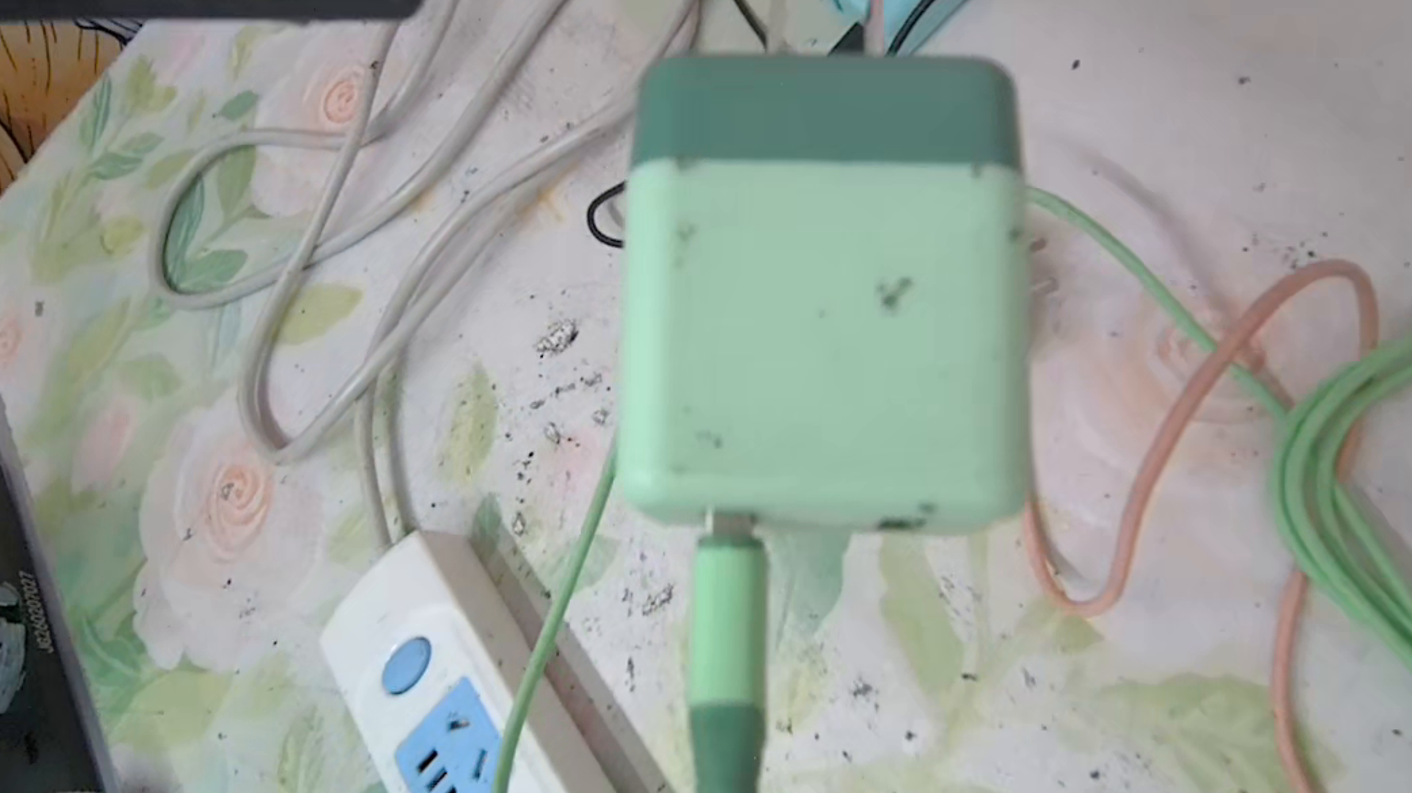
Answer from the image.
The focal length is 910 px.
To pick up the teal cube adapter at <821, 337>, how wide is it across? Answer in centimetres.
Roughly 3.8 centimetres.
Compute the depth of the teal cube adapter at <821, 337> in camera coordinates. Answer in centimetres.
Its depth is about 8.5 centimetres.
